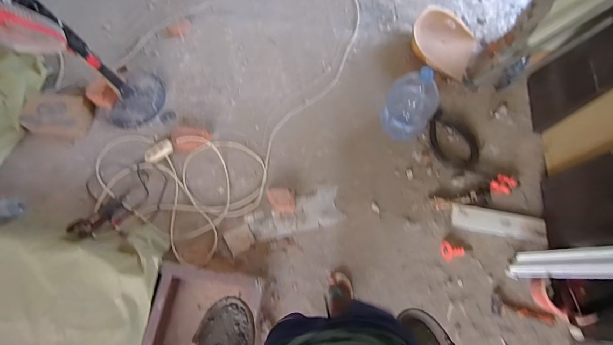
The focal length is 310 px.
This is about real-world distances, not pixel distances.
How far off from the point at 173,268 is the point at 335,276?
2.391ft

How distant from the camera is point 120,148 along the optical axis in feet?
5.497

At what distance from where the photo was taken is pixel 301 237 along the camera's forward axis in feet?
5.099

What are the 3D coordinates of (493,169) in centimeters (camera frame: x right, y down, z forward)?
(98.4, -1.6, 165.5)

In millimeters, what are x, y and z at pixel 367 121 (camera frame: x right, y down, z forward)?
(334, -281, 1720)

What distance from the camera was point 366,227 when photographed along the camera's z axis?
5.174 feet

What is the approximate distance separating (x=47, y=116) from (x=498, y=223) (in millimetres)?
2359

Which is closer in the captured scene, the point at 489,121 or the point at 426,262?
the point at 426,262

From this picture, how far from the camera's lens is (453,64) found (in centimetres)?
184.8

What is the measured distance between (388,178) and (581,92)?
0.980 m

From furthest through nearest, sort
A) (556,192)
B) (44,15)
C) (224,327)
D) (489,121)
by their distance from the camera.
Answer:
(489,121) > (556,192) > (44,15) > (224,327)

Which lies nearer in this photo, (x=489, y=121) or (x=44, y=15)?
(x=44, y=15)

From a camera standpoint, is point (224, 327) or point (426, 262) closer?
point (224, 327)

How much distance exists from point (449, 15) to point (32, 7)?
82.07 inches

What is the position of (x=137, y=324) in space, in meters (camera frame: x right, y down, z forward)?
(-0.669, 0.601, 1.248)

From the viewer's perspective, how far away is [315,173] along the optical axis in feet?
5.450

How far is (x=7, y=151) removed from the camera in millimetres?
1604

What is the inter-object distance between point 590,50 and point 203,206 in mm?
1953

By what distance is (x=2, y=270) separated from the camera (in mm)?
1324

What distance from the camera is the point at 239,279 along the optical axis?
1365 millimetres

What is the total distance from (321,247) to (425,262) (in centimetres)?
50.0

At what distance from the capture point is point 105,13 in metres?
2.014

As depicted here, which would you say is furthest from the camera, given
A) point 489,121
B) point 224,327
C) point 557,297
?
point 489,121
